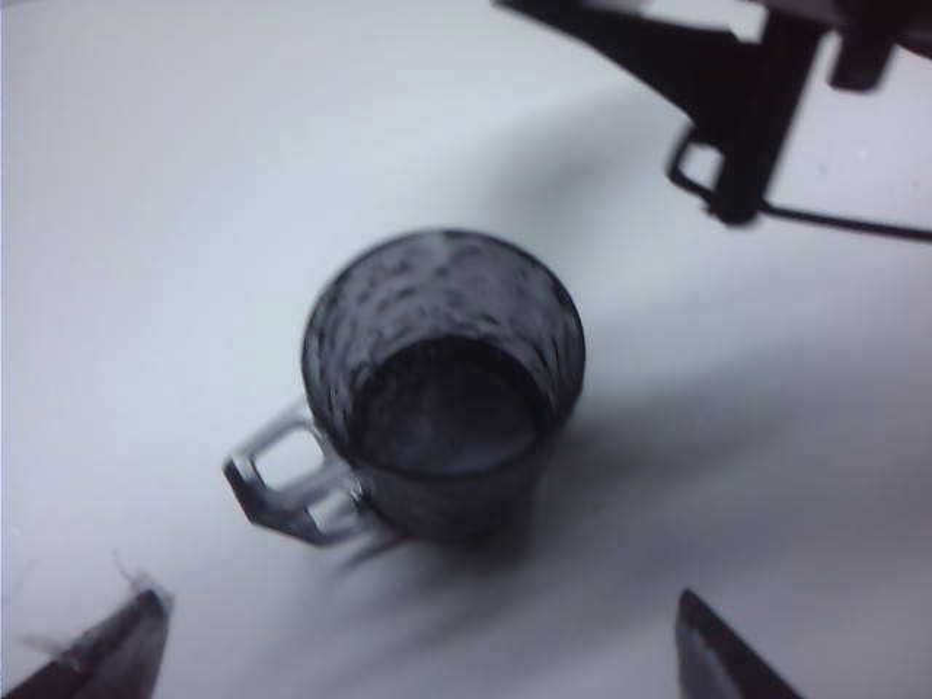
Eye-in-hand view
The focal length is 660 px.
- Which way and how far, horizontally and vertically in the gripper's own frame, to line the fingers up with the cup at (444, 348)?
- 0.5 centimeters left / 4.2 centimeters down
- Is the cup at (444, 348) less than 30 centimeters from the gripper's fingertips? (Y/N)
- Y
